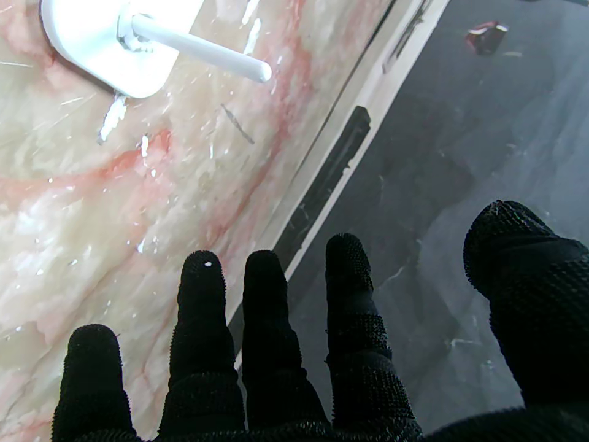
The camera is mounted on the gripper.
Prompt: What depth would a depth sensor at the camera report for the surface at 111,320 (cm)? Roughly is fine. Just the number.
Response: 32

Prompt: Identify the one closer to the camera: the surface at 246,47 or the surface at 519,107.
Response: surface at 246,47

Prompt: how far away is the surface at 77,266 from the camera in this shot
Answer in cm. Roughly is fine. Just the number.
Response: 25

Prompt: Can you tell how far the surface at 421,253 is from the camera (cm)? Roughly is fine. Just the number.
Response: 53

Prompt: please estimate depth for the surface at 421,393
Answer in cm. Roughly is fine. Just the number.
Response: 49

